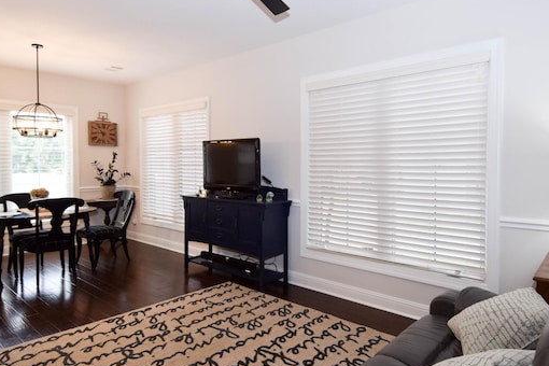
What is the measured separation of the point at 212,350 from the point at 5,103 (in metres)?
5.21

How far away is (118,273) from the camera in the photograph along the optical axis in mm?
4700

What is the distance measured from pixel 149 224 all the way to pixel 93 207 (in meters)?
0.94

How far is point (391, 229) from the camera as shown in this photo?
346 centimetres

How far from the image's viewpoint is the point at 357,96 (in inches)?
144

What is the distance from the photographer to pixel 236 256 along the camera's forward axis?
496cm

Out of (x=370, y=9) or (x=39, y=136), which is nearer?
(x=370, y=9)

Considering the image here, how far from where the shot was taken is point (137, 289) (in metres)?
4.14

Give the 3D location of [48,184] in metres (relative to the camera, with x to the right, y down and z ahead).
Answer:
(-3.72, 0.02, 6.13)

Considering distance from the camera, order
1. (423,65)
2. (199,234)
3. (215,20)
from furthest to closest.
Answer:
(199,234), (215,20), (423,65)

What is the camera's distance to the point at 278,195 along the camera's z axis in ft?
14.2

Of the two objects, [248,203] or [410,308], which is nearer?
[410,308]

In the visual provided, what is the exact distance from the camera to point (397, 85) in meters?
3.36

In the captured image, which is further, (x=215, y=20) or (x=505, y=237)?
(x=215, y=20)

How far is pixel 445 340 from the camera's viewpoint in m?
1.76

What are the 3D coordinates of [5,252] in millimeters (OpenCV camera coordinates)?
(-4133, 1067, 5745)

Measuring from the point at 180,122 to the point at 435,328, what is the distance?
16.0 ft

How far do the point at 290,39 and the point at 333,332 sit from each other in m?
3.13

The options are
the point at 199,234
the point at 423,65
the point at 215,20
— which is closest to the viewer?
the point at 423,65

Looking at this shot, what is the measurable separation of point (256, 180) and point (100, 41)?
250 cm

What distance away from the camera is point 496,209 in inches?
111

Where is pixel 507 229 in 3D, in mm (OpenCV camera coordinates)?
(1809, 363, 2808)

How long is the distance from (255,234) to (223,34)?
2.27 m
